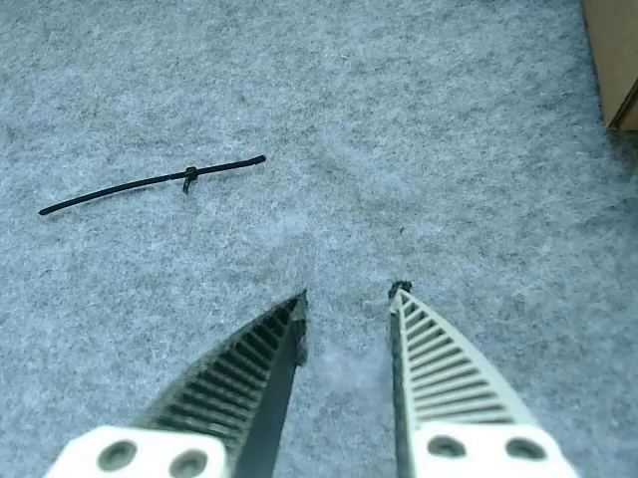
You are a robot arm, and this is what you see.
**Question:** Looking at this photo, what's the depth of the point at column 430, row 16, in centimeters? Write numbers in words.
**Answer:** twenty-one centimetres

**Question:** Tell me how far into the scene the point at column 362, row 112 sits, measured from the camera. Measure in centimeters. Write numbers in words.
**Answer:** nineteen centimetres

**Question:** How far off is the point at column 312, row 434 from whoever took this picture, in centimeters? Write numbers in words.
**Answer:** fifteen centimetres

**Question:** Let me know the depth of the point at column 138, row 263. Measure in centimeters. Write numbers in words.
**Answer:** nineteen centimetres

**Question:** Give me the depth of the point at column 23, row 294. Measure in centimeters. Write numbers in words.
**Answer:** twenty centimetres

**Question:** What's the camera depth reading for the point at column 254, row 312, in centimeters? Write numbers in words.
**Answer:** seventeen centimetres

